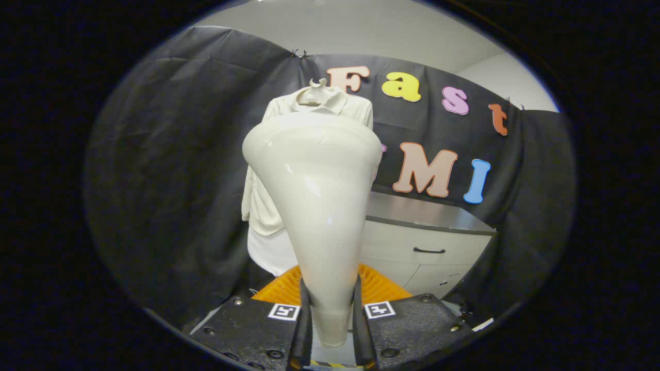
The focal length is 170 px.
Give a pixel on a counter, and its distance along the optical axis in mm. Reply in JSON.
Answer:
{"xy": [428, 219], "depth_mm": 468}

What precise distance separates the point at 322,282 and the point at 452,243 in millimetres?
513

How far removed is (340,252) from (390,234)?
1.296 feet

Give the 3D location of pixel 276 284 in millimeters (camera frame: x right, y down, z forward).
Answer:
(-40, 74, 91)

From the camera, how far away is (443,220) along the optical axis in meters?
0.467

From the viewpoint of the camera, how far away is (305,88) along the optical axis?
506 millimetres

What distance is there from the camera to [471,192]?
751 mm

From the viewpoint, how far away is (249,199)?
586 mm

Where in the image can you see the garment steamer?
(314, 196)

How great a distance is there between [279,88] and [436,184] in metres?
1.110

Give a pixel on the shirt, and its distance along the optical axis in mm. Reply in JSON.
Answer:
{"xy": [268, 206], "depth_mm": 553}

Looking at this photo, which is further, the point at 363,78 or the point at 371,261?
the point at 363,78

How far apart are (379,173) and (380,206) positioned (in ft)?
1.217

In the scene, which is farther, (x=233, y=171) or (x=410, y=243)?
(x=233, y=171)

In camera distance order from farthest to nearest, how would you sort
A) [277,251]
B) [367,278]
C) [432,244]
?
1. [277,251]
2. [432,244]
3. [367,278]

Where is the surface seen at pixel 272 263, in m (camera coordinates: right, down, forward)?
(-0.245, 0.329, 0.562)

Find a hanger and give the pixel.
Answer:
(318,88)

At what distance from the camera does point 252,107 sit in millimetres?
681

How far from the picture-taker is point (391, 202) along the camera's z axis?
61.9cm

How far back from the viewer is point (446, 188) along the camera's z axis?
31.11 inches

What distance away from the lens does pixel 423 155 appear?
786 mm
